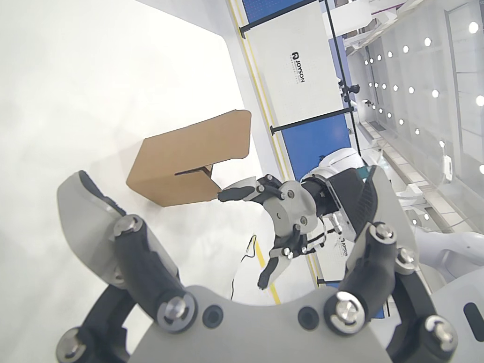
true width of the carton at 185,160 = 4.3 in
